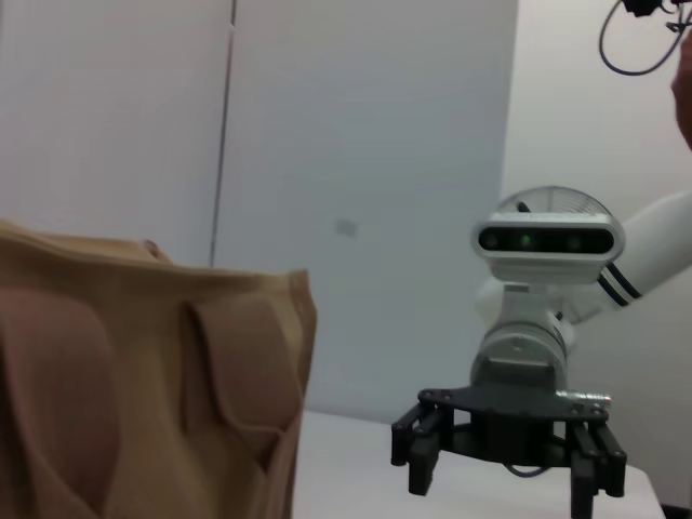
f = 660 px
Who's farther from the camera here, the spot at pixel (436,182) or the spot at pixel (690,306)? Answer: The spot at pixel (690,306).
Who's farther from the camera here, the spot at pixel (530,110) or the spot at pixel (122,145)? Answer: The spot at pixel (530,110).
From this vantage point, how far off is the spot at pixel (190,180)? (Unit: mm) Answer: 935 mm.
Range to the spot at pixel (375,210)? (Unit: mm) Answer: 941 mm.
